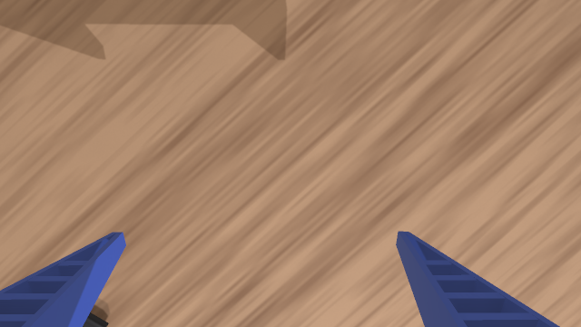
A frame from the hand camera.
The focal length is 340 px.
left/right shift for the spot at pixel x=379, y=143 (centimetres): 5.5 right
side shift to align with the spot at pixel x=202, y=216 (centimetres): 3.7 left
the spot at pixel x=501, y=185 distance from fingertips (centimetres): 14.1
the spot at pixel x=202, y=216 ahead of fingertips along the approach axis (centimetres): 7.0
